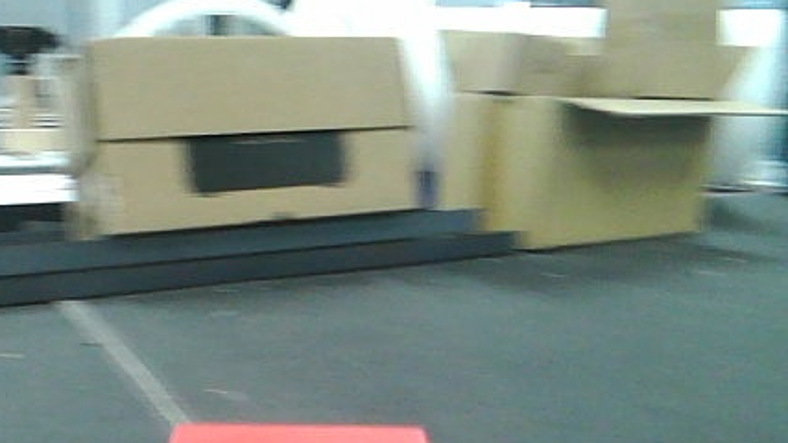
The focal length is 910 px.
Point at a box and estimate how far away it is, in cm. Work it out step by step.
Location: (202, 130)
Edge pixels: (238, 38), (247, 222)
Size in pixels = sqrt((247 - 238)**2 + (222 - 38)**2) = 184 px
Actual size ~ 26.2 cm
Depth = focal length * actual size / size in pixels = 910 * 26.2 / 184 = 129.6 cm
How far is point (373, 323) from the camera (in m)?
1.144
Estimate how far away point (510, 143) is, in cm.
146.5
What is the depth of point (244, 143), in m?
1.343
